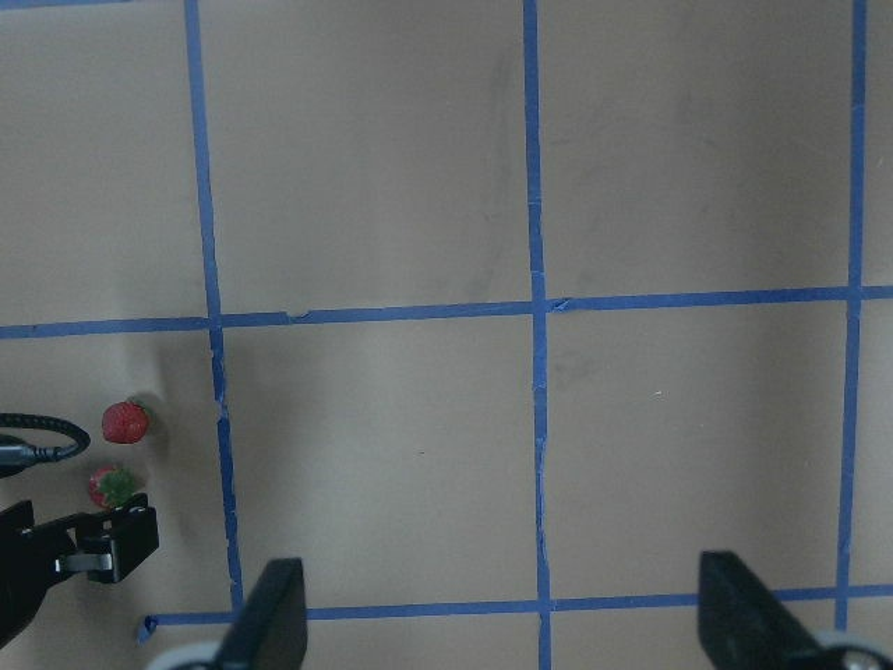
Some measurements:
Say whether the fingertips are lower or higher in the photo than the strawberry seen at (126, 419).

lower

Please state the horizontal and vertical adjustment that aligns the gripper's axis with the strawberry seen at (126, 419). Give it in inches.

left 9.7in and down 1.3in

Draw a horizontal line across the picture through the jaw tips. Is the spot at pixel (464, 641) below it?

yes

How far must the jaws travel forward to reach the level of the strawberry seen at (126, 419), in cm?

30.1cm

